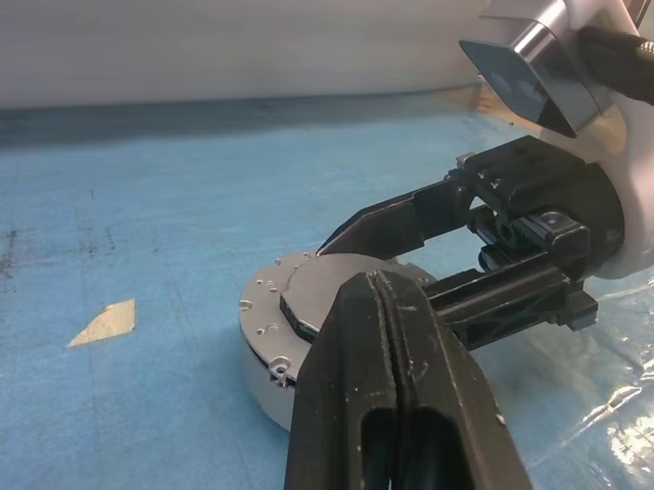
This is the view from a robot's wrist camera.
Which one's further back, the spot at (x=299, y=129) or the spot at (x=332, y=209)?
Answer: spot at (x=299, y=129)
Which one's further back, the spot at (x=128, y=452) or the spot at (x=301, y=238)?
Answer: spot at (x=301, y=238)
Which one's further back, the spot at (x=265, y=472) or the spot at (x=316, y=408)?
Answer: spot at (x=265, y=472)
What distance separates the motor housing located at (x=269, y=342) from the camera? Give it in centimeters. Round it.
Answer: 15
